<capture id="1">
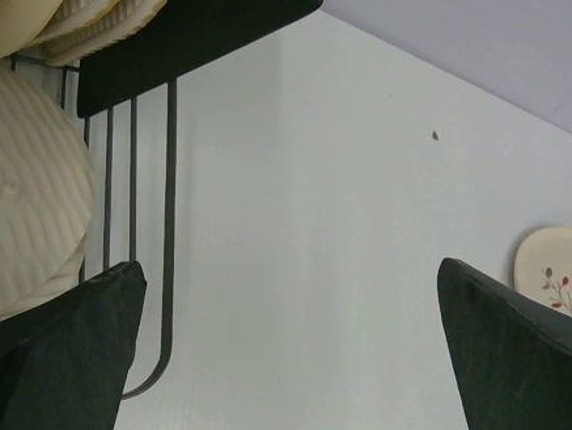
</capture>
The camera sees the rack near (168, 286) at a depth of 0.351 m.
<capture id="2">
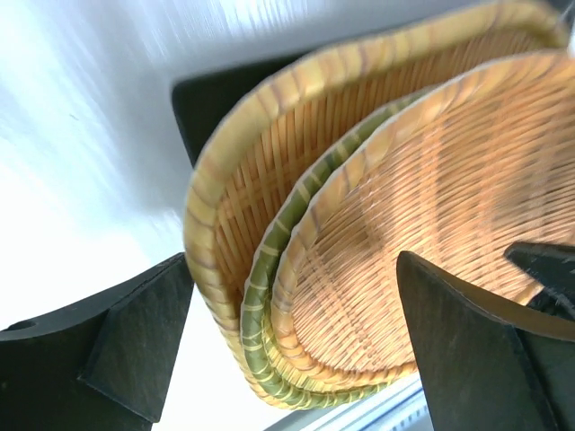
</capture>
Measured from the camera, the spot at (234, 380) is 0.246 m away.
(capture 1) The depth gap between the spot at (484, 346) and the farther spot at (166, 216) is 0.252 m.
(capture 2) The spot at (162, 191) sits 0.161 m from the camera.
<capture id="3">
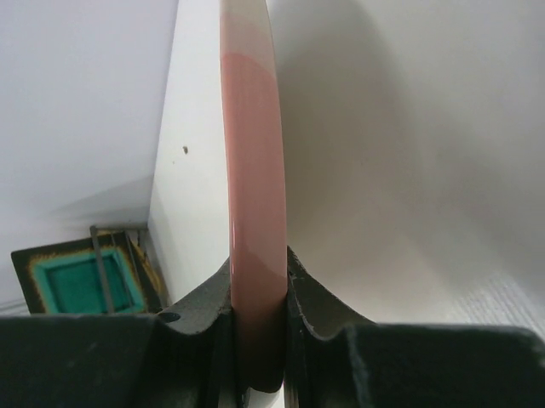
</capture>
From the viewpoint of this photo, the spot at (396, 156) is 0.148 m away.
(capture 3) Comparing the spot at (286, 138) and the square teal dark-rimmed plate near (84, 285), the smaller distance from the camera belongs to the spot at (286, 138).
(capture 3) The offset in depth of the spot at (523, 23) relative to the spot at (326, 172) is -0.091 m.
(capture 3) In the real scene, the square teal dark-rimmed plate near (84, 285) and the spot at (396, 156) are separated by 0.634 m, point to point.
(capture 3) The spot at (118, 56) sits 0.379 m from the camera.
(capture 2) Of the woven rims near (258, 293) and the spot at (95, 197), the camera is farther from the spot at (95, 197).
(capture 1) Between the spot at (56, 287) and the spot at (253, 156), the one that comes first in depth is the spot at (56, 287).
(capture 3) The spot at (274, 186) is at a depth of 0.083 m.
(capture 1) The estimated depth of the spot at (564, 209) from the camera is 0.669 m.
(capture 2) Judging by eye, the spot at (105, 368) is 0.082 m from the camera.
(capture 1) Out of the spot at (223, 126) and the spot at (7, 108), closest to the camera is the spot at (7, 108).
